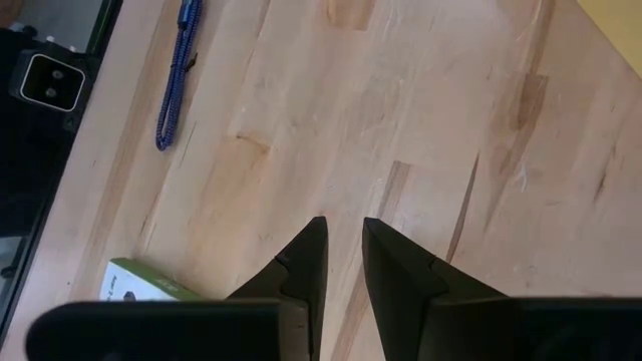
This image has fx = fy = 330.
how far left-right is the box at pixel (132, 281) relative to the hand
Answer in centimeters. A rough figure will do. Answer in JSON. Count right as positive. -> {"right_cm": -15}
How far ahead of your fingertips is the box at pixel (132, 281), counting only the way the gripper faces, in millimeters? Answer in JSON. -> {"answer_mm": 106}
